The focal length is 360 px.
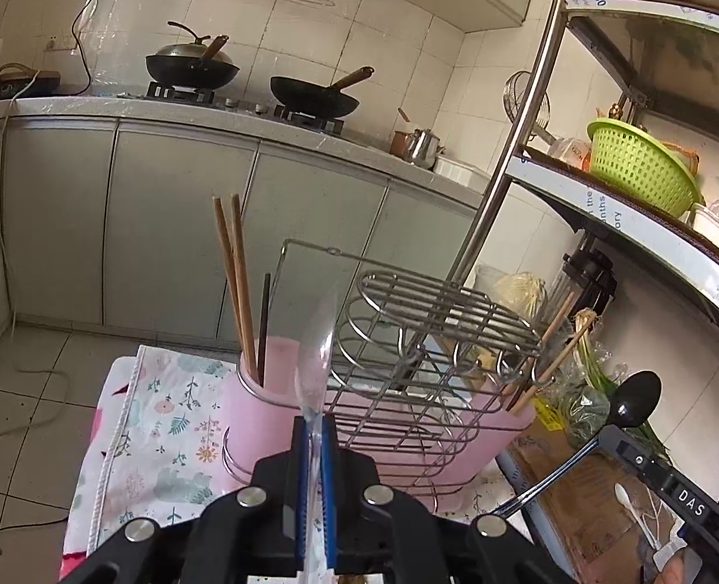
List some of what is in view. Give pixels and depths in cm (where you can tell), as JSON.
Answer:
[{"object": "flowered cloth", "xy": [154, 435], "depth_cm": 30.4}, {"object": "wire rack", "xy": [429, 359]}, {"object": "clear plastic spoon", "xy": [316, 353]}]

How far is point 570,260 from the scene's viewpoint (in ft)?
2.317

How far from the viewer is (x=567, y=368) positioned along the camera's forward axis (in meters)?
0.582

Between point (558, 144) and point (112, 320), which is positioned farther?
point (112, 320)

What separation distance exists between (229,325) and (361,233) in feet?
1.695

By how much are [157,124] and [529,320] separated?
95.6 centimetres

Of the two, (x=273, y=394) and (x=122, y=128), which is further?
(x=122, y=128)

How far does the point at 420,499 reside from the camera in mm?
328

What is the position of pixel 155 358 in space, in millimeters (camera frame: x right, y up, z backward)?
(-233, -72, -363)

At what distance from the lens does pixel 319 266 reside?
1123mm

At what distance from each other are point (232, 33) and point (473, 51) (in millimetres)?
1021

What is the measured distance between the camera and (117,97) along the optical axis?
0.697m

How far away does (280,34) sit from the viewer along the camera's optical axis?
117.2 centimetres

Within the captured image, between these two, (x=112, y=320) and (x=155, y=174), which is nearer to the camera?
(x=155, y=174)

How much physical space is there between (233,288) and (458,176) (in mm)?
1157

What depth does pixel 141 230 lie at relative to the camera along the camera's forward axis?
2.856 ft

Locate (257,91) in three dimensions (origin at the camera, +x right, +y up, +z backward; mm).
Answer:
(-380, 823, -1265)

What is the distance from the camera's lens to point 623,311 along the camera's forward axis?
2.270 ft
